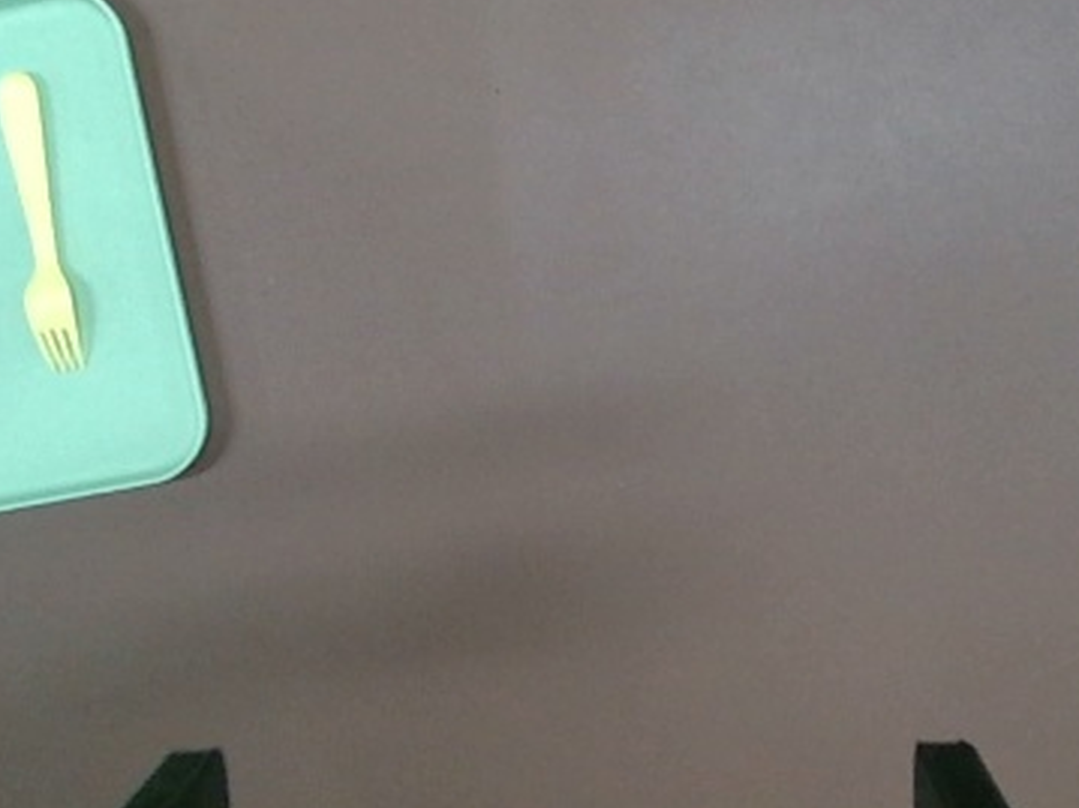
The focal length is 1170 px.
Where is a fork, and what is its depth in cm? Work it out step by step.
Location: (19, 103)
Edge pixels: (10, 73), (61, 369)
Size in the image = √((61 - 10)² + (369 - 73)²) = 300 px
Actual size ≈ 15.7 cm
Distance from the camera = focal length × actual size / size in the image = 1170 × 15.7 / 300 = 61.2 cm
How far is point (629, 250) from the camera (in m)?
0.607
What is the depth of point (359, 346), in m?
0.616
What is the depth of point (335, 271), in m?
0.613
